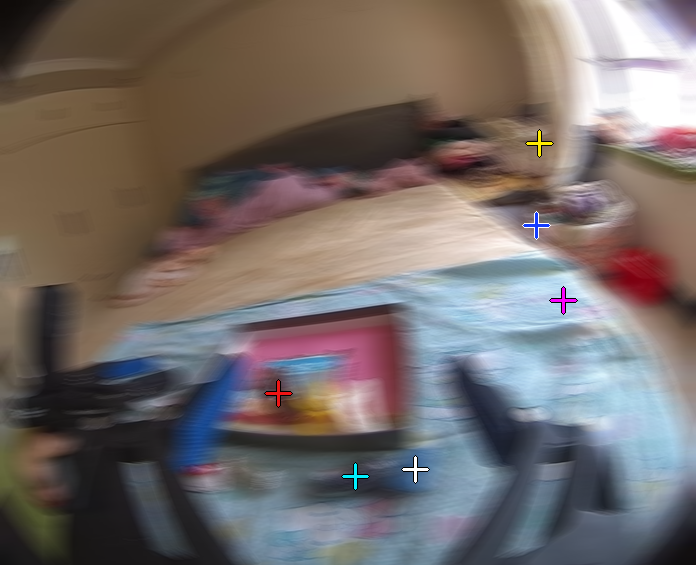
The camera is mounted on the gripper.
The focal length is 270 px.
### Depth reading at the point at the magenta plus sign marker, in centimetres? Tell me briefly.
Somewhere near 32.5 centimetres.

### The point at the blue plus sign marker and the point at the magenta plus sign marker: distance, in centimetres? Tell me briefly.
Around 118.9 centimetres.

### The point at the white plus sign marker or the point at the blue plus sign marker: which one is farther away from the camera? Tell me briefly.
It's the point at the blue plus sign marker.

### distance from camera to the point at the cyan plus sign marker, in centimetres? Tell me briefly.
Estimated at 20.0 centimetres.

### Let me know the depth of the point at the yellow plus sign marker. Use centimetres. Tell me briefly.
Depth: 115.3 centimetres.

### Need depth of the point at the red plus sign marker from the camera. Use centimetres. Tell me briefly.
26.8 centimetres.

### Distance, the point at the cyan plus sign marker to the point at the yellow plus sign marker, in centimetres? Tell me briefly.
About 185.9 centimetres.

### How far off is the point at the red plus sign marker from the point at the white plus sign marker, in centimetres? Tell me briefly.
16.2 centimetres or so.

